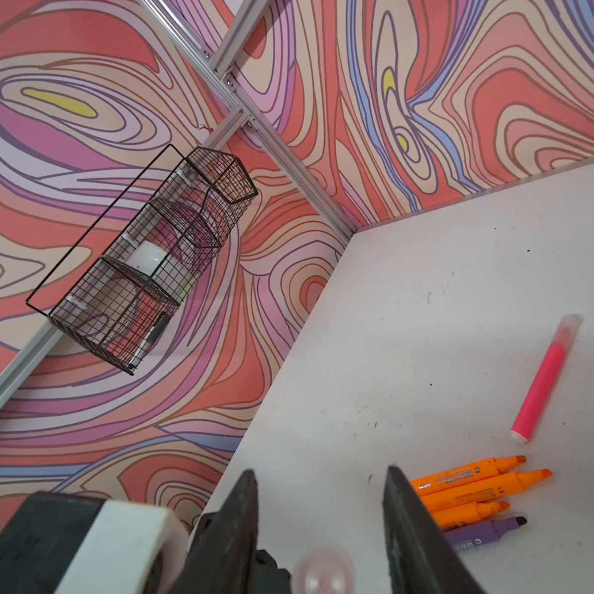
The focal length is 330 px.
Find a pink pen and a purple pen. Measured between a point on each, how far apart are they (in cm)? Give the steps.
Pink pen: at (546, 376), depth ≈ 32.5 cm
Purple pen: at (483, 533), depth ≈ 28.5 cm
Offset across the image ≈ 14.3 cm
Depth offset = 32.5 − 28.5 = 4.0 cm
Distance = √(offset across the image² + depth offset²) = √(14.3² + 4.0²) = 14.8 cm
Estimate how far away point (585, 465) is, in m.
0.27
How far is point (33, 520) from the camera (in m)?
0.09
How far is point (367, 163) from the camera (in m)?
0.71
